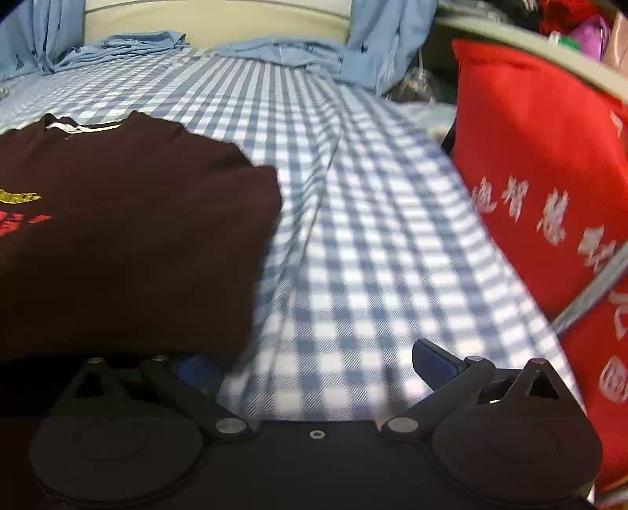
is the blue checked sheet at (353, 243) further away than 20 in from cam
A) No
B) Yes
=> A)
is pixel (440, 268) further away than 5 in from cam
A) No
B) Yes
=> B)
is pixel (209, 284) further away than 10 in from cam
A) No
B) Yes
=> A)
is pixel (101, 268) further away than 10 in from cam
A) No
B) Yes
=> A)
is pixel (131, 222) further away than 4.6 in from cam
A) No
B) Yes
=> B)
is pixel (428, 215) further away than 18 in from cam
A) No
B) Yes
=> A)
